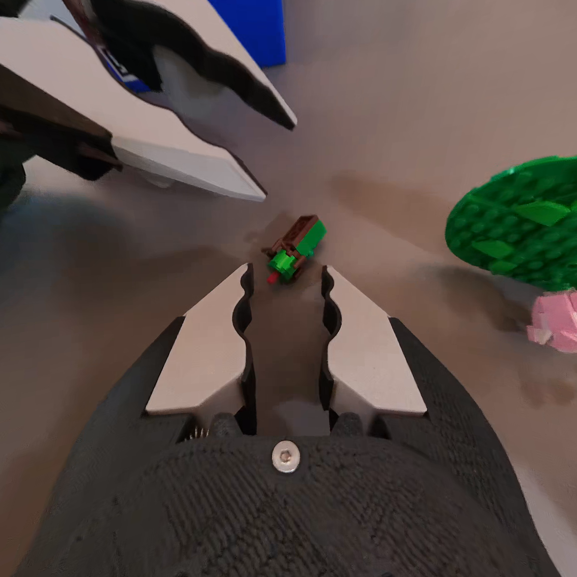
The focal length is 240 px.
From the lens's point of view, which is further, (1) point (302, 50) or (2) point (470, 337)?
(1) point (302, 50)

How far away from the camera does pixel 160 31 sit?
10.8 cm

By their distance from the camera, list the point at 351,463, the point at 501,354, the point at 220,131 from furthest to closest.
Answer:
1. the point at 220,131
2. the point at 501,354
3. the point at 351,463

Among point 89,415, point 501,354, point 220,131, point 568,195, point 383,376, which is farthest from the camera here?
point 220,131

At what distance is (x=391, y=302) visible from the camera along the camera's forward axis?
5.67 inches

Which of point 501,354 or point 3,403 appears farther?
point 3,403

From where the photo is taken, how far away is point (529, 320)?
13.0cm

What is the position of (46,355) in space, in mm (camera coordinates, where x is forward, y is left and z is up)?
(167, 167, -46)

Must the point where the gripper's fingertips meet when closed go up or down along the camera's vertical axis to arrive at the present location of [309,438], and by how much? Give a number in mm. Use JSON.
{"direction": "down", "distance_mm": 47}

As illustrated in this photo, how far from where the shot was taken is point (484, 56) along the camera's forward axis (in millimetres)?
188

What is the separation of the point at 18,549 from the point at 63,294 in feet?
0.49

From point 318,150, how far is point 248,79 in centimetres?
7.9

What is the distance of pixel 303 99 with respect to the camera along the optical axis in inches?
8.03

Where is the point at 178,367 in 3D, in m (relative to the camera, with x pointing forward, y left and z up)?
(0.074, 0.034, -0.024)

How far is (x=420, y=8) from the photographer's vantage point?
21.4 centimetres

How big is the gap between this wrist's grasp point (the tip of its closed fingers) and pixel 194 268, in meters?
0.07

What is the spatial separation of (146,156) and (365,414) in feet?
0.39

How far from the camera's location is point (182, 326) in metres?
0.09

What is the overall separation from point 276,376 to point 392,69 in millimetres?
255

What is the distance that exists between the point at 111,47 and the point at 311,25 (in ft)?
0.67

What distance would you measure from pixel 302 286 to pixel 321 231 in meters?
0.04

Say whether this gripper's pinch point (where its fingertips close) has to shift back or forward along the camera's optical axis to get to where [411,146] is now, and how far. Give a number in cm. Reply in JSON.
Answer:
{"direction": "forward", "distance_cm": 2.1}

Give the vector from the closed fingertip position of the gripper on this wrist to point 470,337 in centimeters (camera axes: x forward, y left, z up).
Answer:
(-2.1, -10.0, -4.0)

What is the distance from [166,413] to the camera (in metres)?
0.06

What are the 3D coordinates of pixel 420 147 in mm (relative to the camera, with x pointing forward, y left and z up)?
(173, -94, 101)

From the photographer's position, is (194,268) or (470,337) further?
(194,268)

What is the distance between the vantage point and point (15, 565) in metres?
0.13
